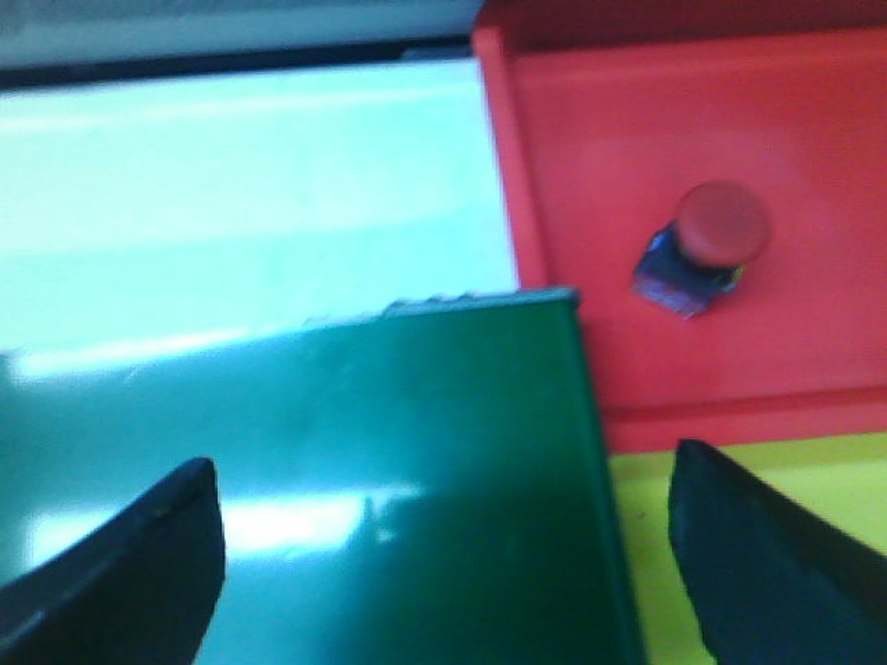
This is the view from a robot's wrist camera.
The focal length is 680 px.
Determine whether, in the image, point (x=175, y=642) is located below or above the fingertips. below
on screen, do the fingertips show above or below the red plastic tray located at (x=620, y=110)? below
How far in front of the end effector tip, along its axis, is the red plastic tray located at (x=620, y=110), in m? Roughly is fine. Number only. 0.30
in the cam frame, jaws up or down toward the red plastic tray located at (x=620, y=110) up
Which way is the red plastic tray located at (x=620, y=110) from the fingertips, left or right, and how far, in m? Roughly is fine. right by 0.10
